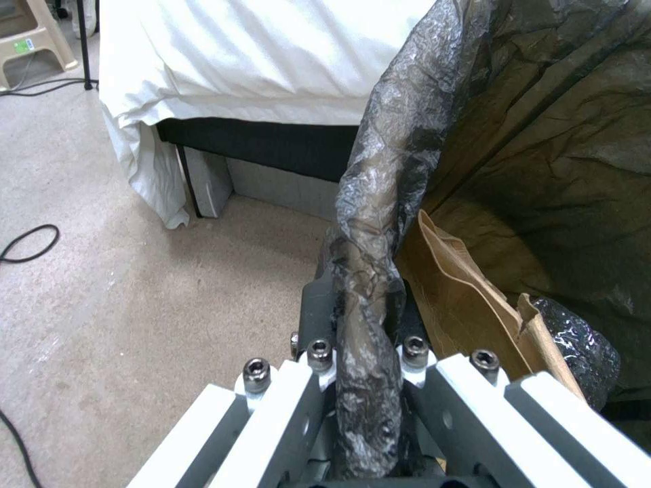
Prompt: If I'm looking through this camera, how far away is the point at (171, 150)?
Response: about 79.6 centimetres

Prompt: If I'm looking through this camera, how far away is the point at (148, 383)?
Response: about 63.9 centimetres

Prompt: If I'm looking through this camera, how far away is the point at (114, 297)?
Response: about 76.3 centimetres

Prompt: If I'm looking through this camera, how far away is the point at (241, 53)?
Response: about 52.8 centimetres

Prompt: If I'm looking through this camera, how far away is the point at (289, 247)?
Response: about 85.0 centimetres

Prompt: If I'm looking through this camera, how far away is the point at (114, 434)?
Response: about 58.3 centimetres

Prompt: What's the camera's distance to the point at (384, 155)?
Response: about 11.9 centimetres

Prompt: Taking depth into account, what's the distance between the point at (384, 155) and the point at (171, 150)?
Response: about 79.7 centimetres

